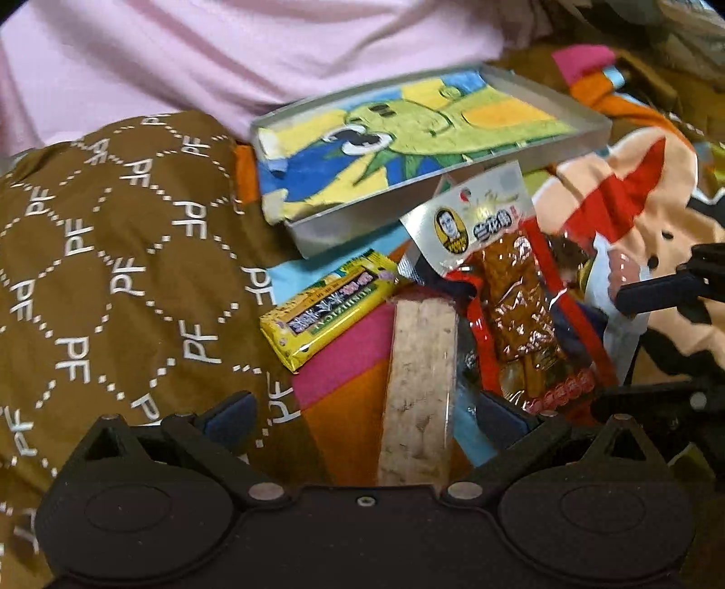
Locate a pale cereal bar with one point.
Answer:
[419,385]

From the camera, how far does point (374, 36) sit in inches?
14.03

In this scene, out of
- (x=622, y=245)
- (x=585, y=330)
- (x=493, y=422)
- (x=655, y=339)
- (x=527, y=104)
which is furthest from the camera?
(x=527, y=104)

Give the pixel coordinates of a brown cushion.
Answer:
(113, 254)

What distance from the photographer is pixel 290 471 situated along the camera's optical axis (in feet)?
0.540

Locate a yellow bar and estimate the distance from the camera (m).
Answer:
(326,308), 0.230 m

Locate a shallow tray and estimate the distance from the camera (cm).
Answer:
[558,102], 30.8 cm

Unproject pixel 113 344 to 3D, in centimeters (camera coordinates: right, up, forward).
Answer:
(-16.9, -2.1, 17.9)

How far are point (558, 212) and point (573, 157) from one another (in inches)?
3.27

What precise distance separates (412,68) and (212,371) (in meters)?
0.465

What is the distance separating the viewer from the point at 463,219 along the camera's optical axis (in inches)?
6.89

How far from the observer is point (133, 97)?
280mm

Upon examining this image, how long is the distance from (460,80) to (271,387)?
18.77 inches

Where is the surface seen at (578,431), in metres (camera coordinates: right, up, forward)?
(0.066, -0.037, 0.086)

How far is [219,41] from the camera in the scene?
0.956ft

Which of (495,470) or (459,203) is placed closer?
(495,470)

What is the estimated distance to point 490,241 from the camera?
17.6cm

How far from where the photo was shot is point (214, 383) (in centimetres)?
18.6

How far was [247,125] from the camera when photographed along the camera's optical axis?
1.192ft

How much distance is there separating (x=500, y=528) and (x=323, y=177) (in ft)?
1.046

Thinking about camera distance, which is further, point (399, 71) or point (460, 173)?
point (399, 71)
